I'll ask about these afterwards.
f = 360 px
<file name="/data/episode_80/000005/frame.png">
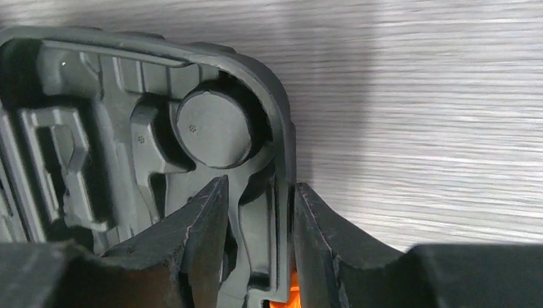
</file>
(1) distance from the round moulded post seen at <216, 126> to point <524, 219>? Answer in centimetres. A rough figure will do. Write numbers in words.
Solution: Thirteen centimetres
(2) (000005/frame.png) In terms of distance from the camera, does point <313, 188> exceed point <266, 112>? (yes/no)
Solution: Yes
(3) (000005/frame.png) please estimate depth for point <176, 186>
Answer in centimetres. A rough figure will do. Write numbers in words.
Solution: Eighteen centimetres
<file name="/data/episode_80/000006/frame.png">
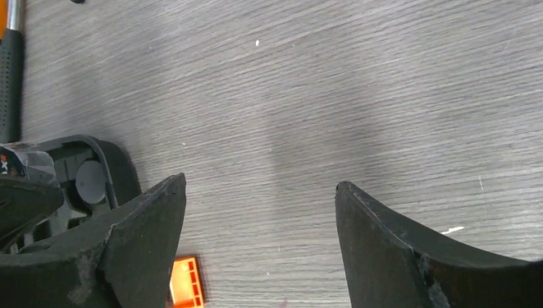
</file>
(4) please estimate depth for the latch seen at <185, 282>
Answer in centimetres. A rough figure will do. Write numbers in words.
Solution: Twenty-six centimetres
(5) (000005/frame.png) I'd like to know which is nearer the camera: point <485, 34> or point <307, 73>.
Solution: Point <485, 34>
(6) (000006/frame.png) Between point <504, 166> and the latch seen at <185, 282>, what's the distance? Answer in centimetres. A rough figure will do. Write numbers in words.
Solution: Twenty-two centimetres
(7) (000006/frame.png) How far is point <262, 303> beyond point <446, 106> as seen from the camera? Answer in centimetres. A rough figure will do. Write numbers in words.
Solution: Five centimetres
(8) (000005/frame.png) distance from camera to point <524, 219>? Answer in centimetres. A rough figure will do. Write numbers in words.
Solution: Fifteen centimetres
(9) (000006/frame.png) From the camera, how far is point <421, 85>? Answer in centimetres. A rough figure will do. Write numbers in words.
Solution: Twenty centimetres
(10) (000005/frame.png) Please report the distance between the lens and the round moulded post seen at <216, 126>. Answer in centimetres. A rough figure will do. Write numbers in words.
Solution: Fourteen centimetres
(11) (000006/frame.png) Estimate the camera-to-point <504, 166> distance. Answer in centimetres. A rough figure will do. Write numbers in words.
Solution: Nineteen centimetres
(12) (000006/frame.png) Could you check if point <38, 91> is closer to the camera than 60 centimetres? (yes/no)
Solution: Yes
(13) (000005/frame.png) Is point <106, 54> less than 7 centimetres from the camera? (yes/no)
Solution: No
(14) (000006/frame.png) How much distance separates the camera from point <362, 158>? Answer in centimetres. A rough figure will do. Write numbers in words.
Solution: Twenty-two centimetres
